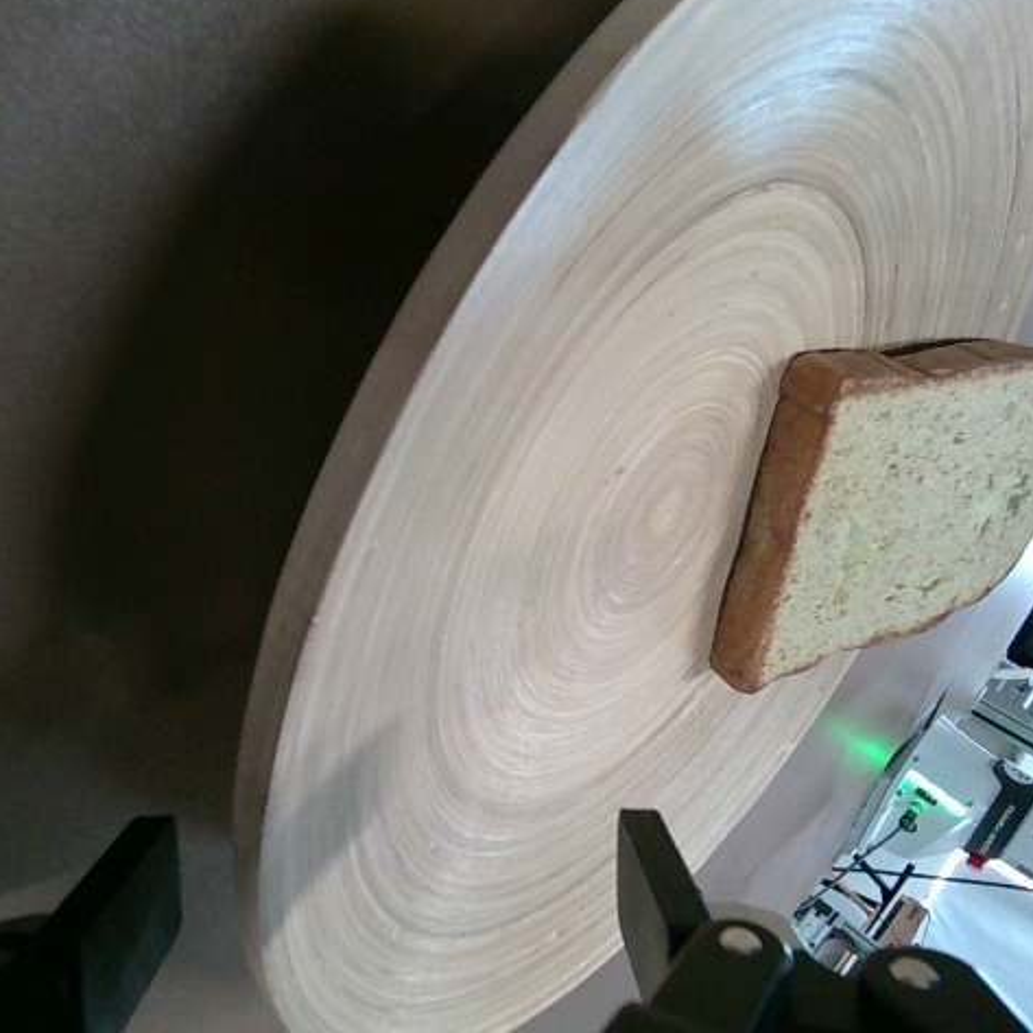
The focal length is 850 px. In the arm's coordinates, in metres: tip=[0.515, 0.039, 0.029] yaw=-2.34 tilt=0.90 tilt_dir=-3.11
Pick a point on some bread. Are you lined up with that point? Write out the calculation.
Bread: pixel (911, 466)
Where the gripper would land, going straight down: (375, 811)
Error right in the picture ~ 0.200 m
Error up in the picture ~ -0.003 m
Picture right, in the arm's axes = (cos(yaw), sin(yaw)) = (cos(-2.34), sin(-2.34)) = (-0.696, -0.718)
Picture up, in the arm's axes = (-sin(yaw), cos(yaw)) = (0.718, -0.696)
Move = error right * picture right + error up * picture up = 0.200 * (-0.696, -0.718) + (-0.003) * (0.718, -0.696) = (-0.141, -0.142) m
Goal = tip + move = (0.515, 0.039) + (-0.141, -0.142) = (0.374, -0.103) m
Length of the move = sqrt((-0.141)**2 + (-0.142)**2) = 0.200 m
Lined up (within 0.02 m)? 0.200 >= 0.02, so no
